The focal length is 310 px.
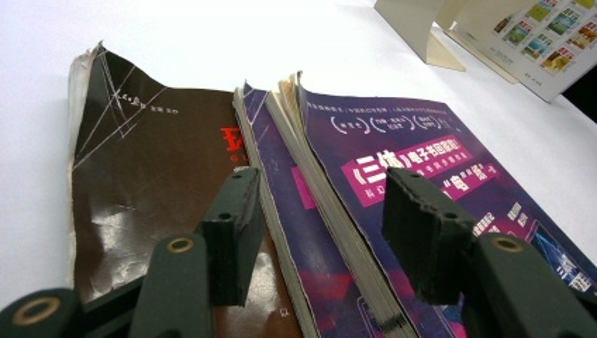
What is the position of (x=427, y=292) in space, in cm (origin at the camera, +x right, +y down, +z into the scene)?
(3.2, 3.0, 7.5)

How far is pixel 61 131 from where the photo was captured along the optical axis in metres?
0.135

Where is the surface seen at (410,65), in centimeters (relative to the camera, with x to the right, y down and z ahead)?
(12.5, -11.6, 34.0)

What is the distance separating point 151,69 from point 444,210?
0.176 meters

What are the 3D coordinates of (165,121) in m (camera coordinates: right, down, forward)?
(-0.066, -0.024, 0.151)

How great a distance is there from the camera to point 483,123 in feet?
1.036

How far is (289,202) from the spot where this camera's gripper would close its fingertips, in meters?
0.031

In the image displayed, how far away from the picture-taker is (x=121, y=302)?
62mm

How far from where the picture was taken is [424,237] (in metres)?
0.076

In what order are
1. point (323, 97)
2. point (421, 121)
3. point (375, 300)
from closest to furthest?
1. point (375, 300)
2. point (323, 97)
3. point (421, 121)

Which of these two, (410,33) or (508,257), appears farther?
(410,33)

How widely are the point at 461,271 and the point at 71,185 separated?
0.414ft

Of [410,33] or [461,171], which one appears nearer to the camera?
[461,171]

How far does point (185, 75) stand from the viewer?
0.188 meters

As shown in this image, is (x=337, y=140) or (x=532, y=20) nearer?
(x=337, y=140)

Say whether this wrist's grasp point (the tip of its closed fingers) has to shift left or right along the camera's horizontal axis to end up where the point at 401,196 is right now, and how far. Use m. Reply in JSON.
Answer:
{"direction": "right", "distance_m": 0.020}

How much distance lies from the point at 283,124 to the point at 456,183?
0.115m

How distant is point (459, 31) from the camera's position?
50.5cm

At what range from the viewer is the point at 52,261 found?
0.104 metres

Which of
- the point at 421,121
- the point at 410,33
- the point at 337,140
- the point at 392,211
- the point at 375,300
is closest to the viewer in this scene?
the point at 392,211

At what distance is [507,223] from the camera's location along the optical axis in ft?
0.598

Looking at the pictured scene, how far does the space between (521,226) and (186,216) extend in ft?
0.639

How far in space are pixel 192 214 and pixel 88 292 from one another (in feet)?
0.147

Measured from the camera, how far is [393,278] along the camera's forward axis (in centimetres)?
12.3

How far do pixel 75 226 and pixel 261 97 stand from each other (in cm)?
11.1

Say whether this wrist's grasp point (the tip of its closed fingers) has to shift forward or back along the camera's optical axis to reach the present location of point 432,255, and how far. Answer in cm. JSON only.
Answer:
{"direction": "back", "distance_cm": 4.2}

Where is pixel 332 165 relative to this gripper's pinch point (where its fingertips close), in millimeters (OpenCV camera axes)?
(7, -9, 37)
